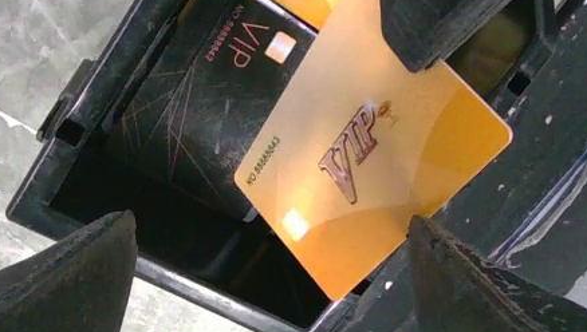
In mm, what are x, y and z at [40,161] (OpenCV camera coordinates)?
(-74, -1, 170)

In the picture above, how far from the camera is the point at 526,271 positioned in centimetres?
31.9

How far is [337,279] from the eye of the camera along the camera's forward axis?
0.164 meters

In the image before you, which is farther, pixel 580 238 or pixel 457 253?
pixel 580 238

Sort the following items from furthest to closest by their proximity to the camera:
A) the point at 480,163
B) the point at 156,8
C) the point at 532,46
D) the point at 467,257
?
the point at 532,46 > the point at 156,8 > the point at 480,163 > the point at 467,257

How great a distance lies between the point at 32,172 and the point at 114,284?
5.9 cm

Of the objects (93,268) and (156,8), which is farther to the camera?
(156,8)

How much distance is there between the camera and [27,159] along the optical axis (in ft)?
0.813

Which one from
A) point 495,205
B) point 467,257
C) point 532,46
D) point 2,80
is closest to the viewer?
point 467,257

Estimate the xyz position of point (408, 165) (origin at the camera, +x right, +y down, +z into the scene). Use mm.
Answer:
(28, 0, 143)

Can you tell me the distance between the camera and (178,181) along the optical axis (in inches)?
9.63

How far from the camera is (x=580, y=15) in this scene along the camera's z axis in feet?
0.894

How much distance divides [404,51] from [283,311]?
11.8cm

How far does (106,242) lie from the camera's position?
12.7 centimetres

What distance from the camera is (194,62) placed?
0.225 metres

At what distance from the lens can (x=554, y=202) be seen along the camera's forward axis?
0.308m

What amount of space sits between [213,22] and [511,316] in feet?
0.552

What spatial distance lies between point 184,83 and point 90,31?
0.148 feet

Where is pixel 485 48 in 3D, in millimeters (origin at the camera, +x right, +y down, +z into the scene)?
(71, -43, 211)

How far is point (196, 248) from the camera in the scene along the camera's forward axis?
8.47 inches

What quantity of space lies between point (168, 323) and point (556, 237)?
212 millimetres

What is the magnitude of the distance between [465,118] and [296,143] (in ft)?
0.182

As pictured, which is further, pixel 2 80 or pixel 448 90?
pixel 2 80
